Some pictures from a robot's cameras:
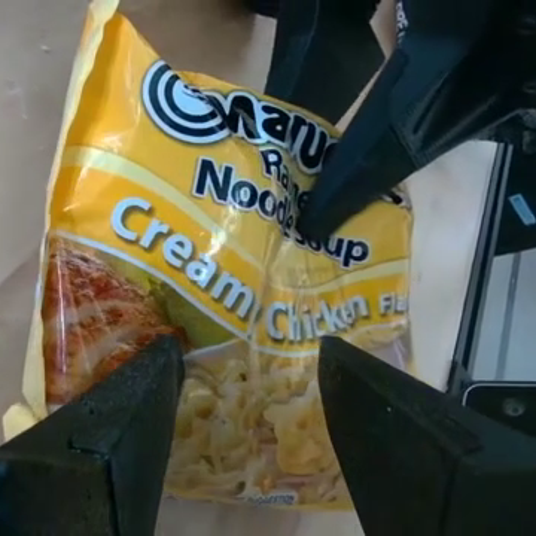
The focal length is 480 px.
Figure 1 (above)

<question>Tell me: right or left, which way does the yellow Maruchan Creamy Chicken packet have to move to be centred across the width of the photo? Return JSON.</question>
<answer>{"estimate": "right"}</answer>
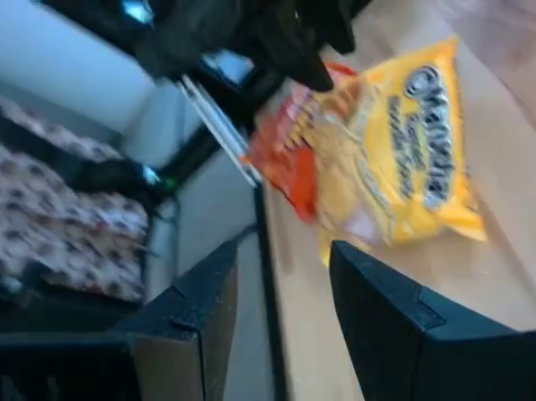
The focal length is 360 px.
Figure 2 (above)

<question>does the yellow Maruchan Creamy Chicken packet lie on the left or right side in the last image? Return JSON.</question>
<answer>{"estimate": "right"}</answer>
